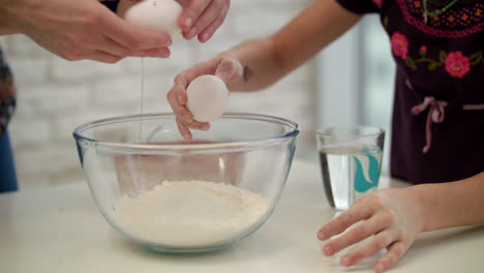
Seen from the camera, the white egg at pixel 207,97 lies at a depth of 89 cm.
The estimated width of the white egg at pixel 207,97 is 4 cm.
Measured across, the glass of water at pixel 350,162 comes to 7 cm.
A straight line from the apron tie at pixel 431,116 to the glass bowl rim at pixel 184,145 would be 43 cm long.
